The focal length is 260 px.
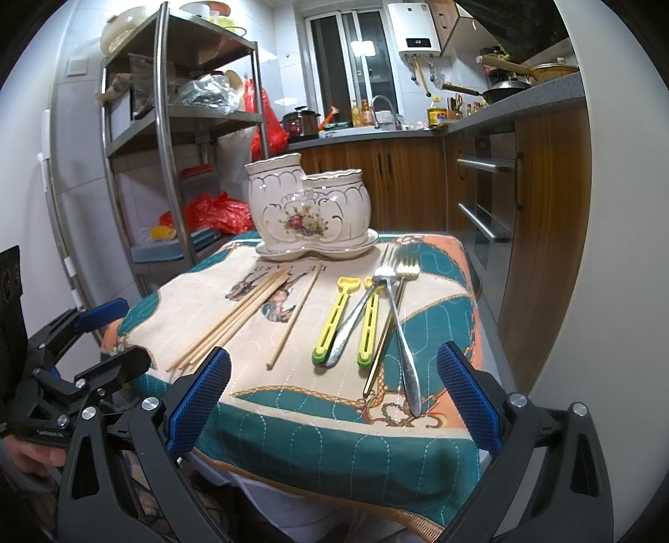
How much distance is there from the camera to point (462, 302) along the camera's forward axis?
0.23 meters

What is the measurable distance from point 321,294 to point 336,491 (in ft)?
0.65

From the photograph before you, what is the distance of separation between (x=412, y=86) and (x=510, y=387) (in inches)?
86.96

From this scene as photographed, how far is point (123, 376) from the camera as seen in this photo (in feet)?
0.33

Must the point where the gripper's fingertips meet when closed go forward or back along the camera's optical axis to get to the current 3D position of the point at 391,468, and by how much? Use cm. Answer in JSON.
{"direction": "back", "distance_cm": 2.0}

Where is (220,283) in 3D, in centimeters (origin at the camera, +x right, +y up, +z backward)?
(-16.2, -1.0, -34.0)

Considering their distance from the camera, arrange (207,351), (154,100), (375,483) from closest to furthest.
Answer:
(375,483), (207,351), (154,100)

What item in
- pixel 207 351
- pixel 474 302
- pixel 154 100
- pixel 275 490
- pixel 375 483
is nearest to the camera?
pixel 375 483

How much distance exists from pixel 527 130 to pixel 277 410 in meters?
0.67

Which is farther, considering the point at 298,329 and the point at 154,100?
the point at 154,100

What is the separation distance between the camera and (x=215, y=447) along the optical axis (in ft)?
0.46

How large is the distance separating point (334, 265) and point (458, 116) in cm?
190.3

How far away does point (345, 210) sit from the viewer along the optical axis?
1.020ft

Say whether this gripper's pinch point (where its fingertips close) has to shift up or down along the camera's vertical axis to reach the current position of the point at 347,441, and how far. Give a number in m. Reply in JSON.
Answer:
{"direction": "down", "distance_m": 0.057}

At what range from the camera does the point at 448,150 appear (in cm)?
129.0

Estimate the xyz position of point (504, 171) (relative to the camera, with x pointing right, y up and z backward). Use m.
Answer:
(0.470, 0.291, -0.556)

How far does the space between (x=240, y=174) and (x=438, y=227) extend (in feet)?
4.25

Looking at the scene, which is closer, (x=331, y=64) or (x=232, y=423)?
(x=232, y=423)

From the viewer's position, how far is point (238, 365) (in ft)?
0.62

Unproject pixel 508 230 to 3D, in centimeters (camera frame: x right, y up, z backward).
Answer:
(49.9, 13.3, -60.9)

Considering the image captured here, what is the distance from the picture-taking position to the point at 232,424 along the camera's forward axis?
0.465 feet

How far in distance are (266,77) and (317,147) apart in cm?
81.4

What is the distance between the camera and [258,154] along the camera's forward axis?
53.75 inches

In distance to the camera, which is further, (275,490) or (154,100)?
(154,100)

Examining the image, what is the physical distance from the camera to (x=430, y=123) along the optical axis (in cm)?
168.0

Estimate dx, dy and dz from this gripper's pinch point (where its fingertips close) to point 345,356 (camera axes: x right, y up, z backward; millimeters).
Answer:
(7, -24, -59)

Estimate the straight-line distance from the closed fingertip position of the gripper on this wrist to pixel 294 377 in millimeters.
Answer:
64
